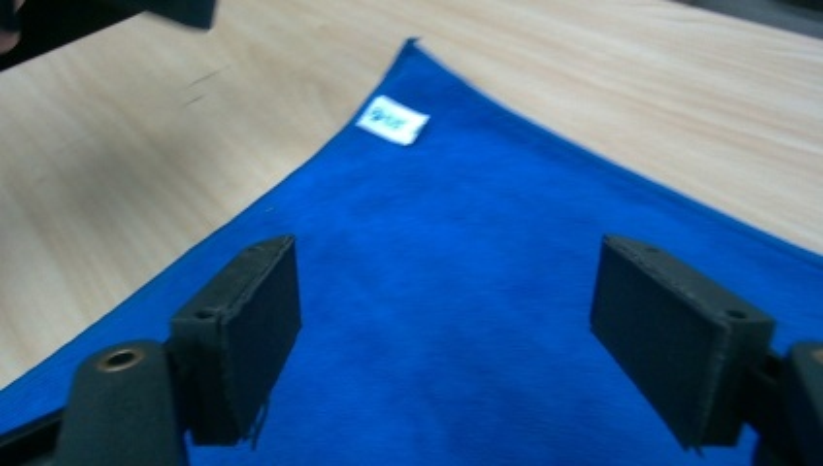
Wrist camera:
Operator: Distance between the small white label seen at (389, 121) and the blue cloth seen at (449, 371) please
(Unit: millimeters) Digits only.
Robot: 146
